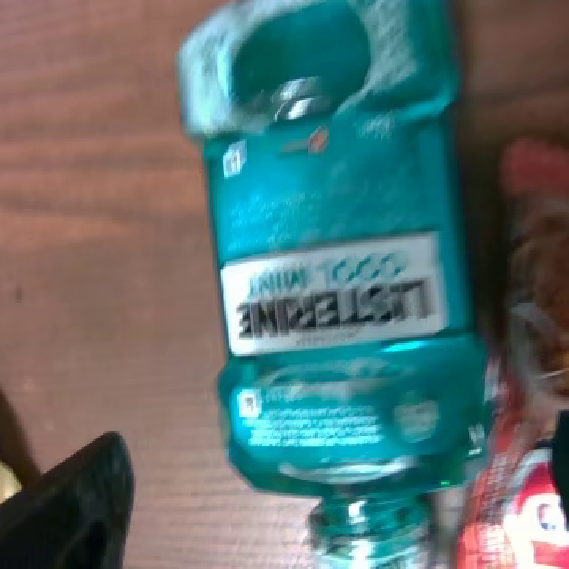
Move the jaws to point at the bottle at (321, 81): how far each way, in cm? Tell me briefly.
The move is 0.1 cm left and 6.4 cm up.

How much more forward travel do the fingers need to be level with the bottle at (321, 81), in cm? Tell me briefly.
I'd say 6.4 cm.

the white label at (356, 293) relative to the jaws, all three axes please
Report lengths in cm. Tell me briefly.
It needs 0.7 cm right, 1.8 cm up and 3.8 cm forward.

